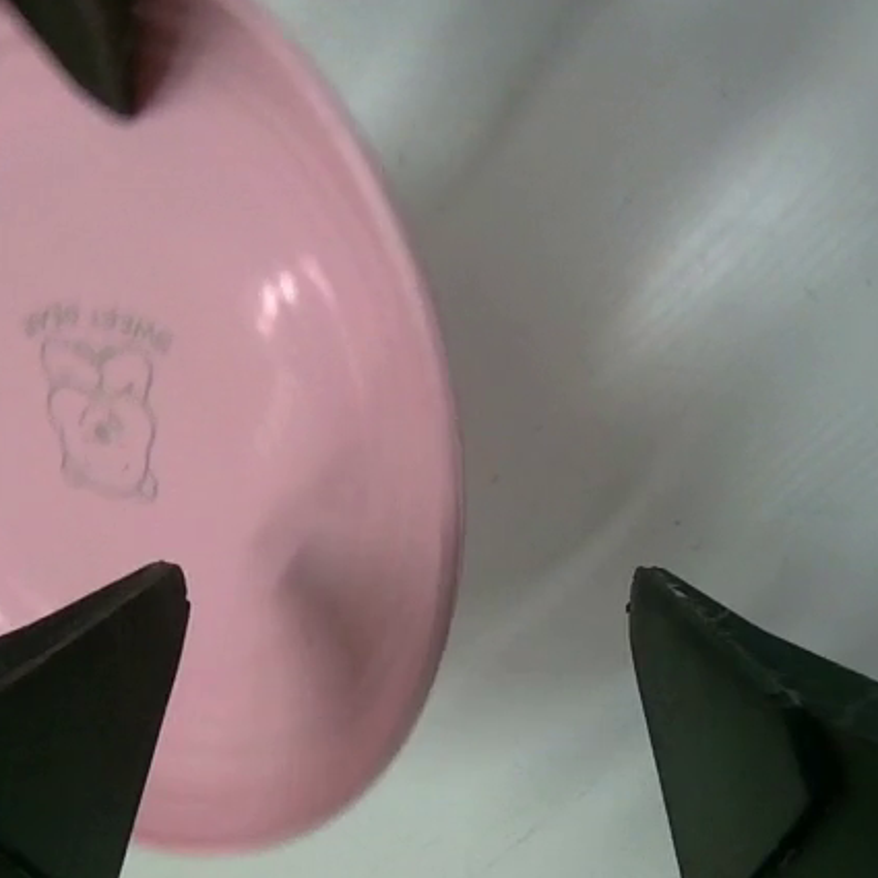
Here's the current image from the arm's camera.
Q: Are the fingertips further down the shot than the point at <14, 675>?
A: No
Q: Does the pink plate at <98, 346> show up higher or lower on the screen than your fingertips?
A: Higher
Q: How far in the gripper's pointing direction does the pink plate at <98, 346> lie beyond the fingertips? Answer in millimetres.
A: 54 millimetres
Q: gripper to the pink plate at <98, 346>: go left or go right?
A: Left
